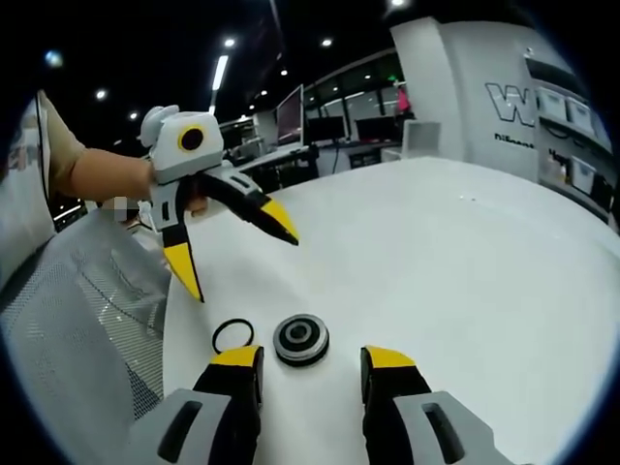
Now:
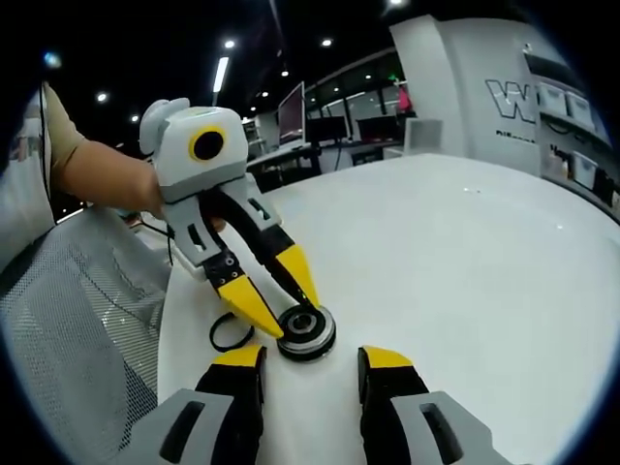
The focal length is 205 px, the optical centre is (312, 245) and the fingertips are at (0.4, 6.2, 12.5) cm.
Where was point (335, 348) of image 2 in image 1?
[329, 354]
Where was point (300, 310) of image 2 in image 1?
[297, 320]
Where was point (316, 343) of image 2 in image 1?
[311, 351]
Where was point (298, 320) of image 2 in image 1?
[295, 329]
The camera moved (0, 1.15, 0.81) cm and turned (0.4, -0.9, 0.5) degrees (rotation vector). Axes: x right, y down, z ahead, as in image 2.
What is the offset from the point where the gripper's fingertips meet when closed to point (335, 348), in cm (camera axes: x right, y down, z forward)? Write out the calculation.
In image 1: (329, 354)
Lens distortion: small
Corrected for the turn = (329, 354) rotated by (-0.4, 0.9, -0.5) degrees = (333, 356)
Parallax in y = 356 - 348 = 8 px, too small to triangulate
Estimated depth: about 13.1 cm
Right of the camera: about 1.6 cm
Down from the camera: about 7.2 cm
From the fingertips = (right, down, depth) - fingertips = (1.6, 7.2, 13.1) - (0.4, 6.2, 12.5) = (1.2, 1.0, 0.6) cm
If I closed now, would that point be between the fingertips? maybe
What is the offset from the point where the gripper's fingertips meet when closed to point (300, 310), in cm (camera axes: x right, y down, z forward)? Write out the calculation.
In image 1: (297, 320)
Lens distortion: too large to triangulate
Estimated depth: about 14.1 cm
Right of the camera = (x - centre x) * depth / focal length = (300 - 312) * 14.1 / 205 = -0.8 cm
Down from the camera = (y - centre y) * depth / focal length = (310 - 245) * 14.1 / 205 = 4.5 cm
From the fingertips = (right, down, depth) - fingertips = (-0.8, 4.5, 14.1) - (0.4, 6.2, 12.5) = (-1.2, -1.7, 1.6) cm
If I closed now, would that point be between the fingertips? no
